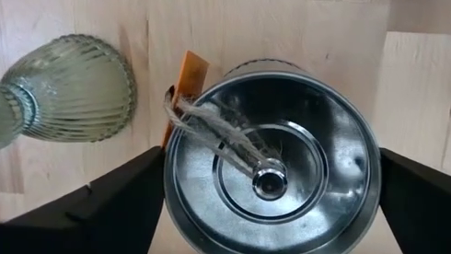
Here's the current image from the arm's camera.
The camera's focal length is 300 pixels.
**Question:** Which vertical line of a 3x3 composition grid lies farther from the olive-green holder near <67, 89>: right or left?
**Answer:** Right

**Question:** Which side of the frame should the arm head for if it wants to avoid the olive-green holder near <67, 89>: right or left?
**Answer:** Right

